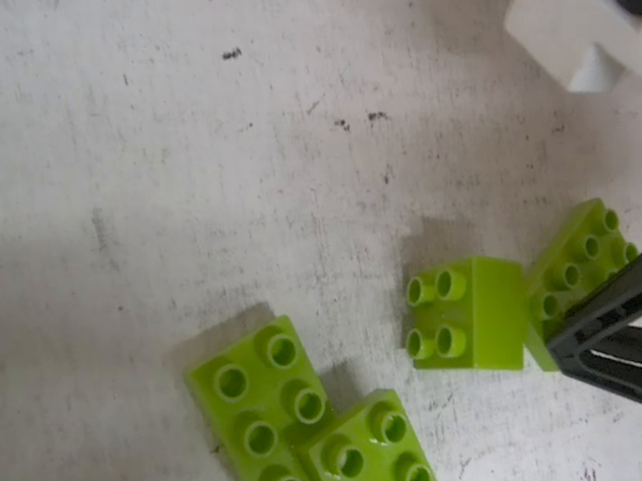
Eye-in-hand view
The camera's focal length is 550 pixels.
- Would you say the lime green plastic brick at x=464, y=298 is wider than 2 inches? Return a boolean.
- false
